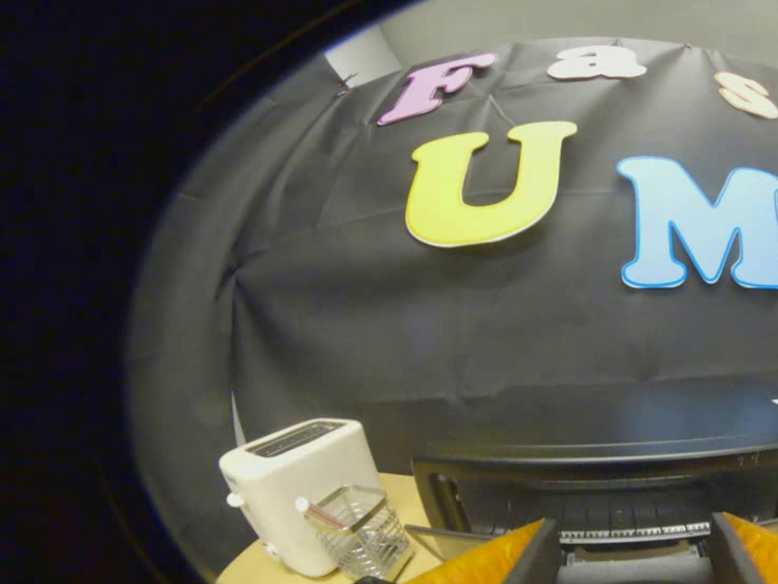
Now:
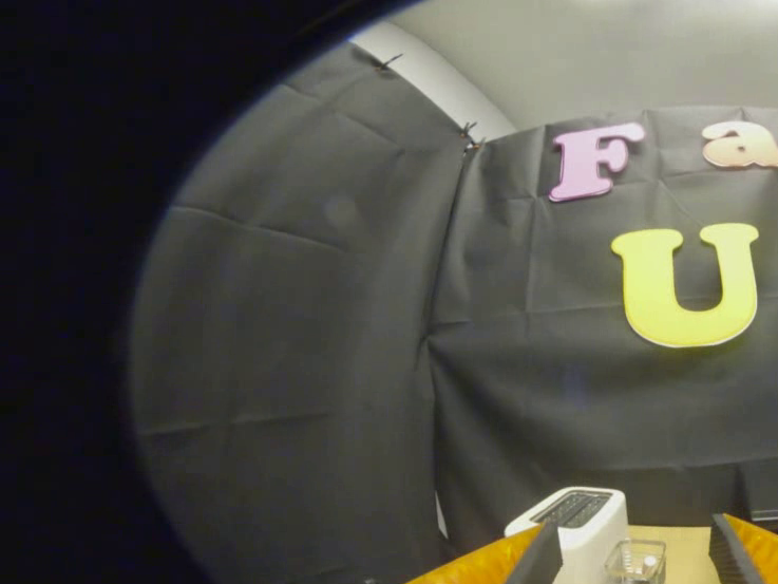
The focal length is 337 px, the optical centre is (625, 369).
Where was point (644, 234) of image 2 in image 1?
[450, 139]
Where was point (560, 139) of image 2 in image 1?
[414, 74]
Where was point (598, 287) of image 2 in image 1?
[388, 195]
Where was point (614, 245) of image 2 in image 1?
[416, 152]
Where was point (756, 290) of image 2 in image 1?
[558, 182]
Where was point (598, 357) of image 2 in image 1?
[371, 270]
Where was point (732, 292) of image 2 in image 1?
[527, 183]
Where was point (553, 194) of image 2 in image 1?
[382, 119]
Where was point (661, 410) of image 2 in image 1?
[429, 328]
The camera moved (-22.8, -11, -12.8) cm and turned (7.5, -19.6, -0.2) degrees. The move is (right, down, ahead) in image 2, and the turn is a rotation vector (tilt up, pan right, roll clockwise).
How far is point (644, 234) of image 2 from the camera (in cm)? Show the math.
Match in image 1: (450, 139)
Lens distortion: too large to triangulate
Depth by eye ≈ 78.3 cm
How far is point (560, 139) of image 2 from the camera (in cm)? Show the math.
Match in image 1: (414, 74)
Lens distortion: too large to triangulate
Depth by eye ≈ 91.7 cm
